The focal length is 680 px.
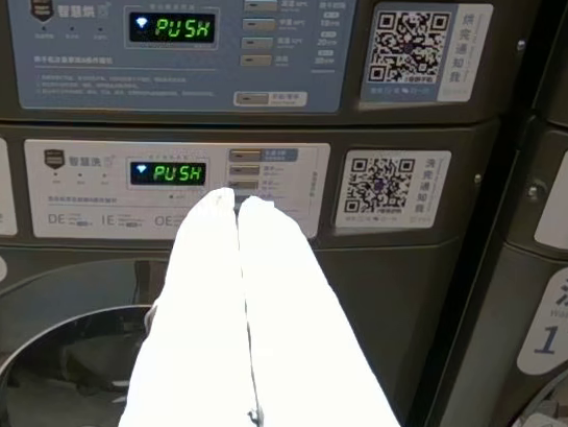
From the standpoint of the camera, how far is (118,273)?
695mm

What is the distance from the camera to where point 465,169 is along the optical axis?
2.313ft

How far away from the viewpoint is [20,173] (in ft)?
2.012

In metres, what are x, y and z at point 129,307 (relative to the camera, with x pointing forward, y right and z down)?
(0.727, -0.168, 0.102)

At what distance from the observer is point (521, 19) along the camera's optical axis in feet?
2.104

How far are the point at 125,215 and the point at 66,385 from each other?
0.266m

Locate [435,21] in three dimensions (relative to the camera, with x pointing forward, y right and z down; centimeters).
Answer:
(61.5, 12.3, -16.0)

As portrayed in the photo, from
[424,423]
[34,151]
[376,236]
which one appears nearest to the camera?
[34,151]

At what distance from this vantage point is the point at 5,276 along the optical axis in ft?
2.196

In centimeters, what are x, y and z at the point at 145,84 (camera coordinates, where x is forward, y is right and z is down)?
(58.7, -12.0, -11.1)

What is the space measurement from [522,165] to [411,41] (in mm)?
194

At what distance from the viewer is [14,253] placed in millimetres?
657

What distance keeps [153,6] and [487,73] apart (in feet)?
0.985

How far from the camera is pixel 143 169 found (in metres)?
0.630

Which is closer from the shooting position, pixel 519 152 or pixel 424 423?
pixel 519 152

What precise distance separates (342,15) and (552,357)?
0.465 m

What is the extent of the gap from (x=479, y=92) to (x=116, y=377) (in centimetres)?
49.4

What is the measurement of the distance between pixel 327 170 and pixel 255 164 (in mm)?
70

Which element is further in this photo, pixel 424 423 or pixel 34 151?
pixel 424 423

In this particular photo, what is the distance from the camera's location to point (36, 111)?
1.918 feet

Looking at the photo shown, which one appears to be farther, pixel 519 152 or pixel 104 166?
pixel 519 152

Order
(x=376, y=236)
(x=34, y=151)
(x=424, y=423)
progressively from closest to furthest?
(x=34, y=151), (x=376, y=236), (x=424, y=423)

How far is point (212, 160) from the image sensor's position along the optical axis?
0.637 metres
